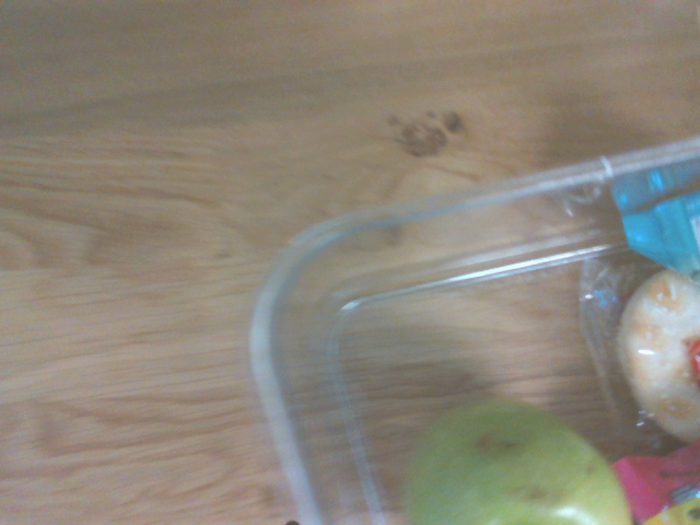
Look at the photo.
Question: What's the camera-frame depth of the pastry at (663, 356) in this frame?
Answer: roughly 26.7cm

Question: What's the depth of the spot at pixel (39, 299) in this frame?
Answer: roughly 26.7cm

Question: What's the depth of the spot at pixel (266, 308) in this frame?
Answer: roughly 27.6cm

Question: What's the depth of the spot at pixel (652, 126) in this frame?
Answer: roughly 28.7cm

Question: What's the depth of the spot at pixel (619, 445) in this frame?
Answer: roughly 28.5cm

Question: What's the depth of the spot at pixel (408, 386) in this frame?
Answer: roughly 28.3cm

